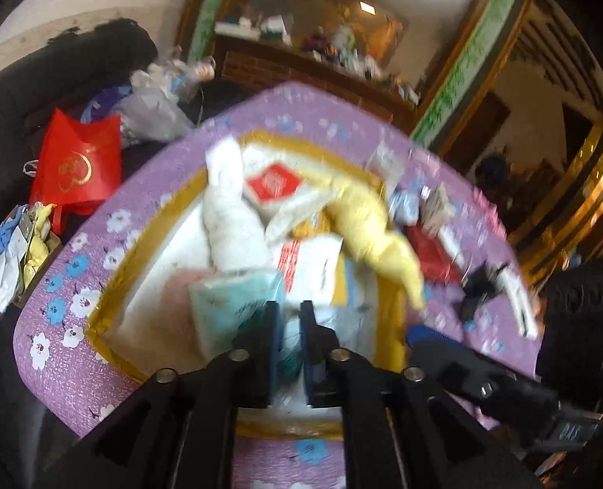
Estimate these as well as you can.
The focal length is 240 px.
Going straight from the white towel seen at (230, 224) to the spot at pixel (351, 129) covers 0.46m.
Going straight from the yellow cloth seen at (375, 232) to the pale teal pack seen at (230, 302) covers 0.13m.
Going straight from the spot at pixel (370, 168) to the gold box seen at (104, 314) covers 0.33m.
